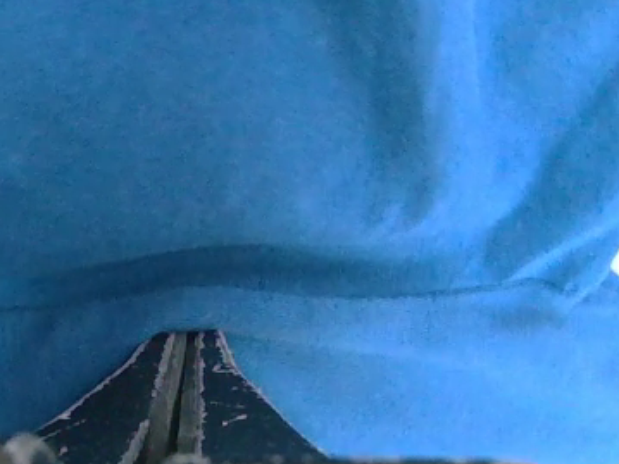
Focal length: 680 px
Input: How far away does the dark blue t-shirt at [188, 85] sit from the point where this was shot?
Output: Around 116 millimetres
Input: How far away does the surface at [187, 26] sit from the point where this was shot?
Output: Around 113 millimetres
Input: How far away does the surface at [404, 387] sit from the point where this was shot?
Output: Around 181 millimetres
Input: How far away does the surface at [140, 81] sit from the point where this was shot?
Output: Around 112 millimetres
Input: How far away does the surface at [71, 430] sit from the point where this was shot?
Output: Around 78 millimetres
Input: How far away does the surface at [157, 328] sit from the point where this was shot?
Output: Around 132 millimetres
